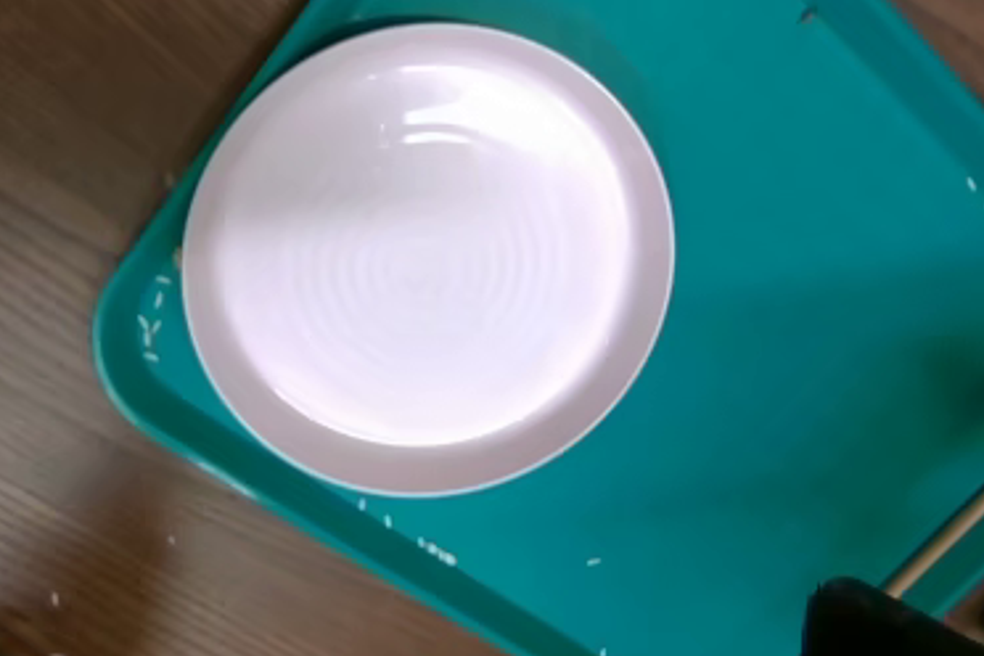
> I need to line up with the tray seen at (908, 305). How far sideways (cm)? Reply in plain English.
The left-right offset of the tray seen at (908, 305) with respect to the end effector is 22.5 centimeters to the right.
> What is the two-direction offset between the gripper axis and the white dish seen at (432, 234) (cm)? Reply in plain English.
The alignment correction needed for the white dish seen at (432, 234) in the tool frame is 1.3 centimeters to the right and 5.0 centimeters down.
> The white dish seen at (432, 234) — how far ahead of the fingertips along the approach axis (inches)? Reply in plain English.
In the pointing direction, the distance still to close between the jaws and the white dish seen at (432, 234) is 9.6 inches.
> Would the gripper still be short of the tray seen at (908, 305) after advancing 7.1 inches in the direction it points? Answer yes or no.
yes
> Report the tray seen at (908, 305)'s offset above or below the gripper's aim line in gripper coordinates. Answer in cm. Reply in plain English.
The TCP, moving up or down in the gripper's frame to center on the tray seen at (908, 305), needs to go 9.2 centimeters down.
